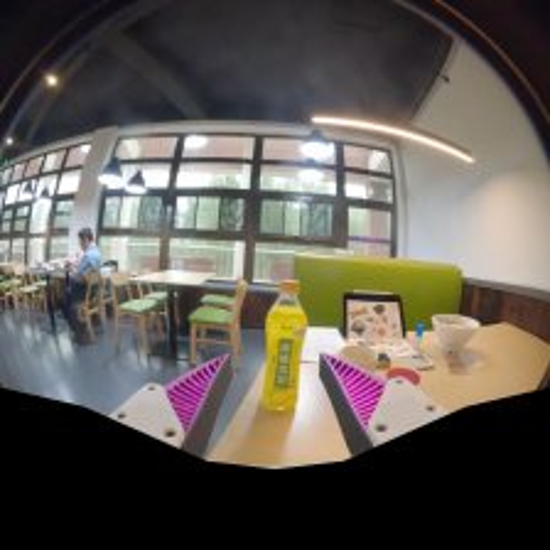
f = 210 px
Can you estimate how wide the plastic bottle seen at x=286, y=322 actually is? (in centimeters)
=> 5.0 centimeters
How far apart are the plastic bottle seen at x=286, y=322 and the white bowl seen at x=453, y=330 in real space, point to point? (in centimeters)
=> 53.8 centimeters
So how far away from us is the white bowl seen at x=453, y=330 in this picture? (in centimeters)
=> 44.7 centimeters
